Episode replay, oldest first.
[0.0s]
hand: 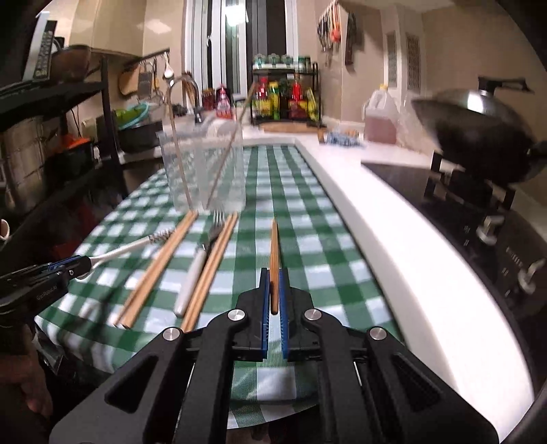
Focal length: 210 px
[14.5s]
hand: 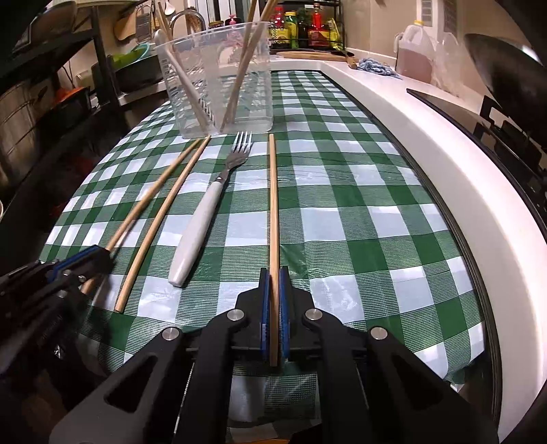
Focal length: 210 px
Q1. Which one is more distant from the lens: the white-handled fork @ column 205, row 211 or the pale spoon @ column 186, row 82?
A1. I'd go with the pale spoon.

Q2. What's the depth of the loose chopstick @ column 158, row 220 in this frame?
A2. That's 16.5 centimeters.

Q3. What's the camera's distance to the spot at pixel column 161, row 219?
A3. About 16.9 centimeters.

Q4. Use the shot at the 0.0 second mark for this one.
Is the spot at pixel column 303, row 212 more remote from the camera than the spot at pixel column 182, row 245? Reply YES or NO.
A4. YES.

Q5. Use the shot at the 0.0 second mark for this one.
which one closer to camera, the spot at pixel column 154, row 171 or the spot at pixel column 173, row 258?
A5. Going with the spot at pixel column 173, row 258.

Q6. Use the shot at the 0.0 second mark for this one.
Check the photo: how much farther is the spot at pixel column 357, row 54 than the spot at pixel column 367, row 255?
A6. Just about 42.4 centimeters.

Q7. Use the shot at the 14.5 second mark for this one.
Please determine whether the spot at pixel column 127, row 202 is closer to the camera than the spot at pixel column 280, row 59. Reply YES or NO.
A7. YES.

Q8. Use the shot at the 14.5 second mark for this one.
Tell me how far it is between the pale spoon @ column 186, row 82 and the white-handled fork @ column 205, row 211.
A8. About 19.4 centimeters, straight-line.

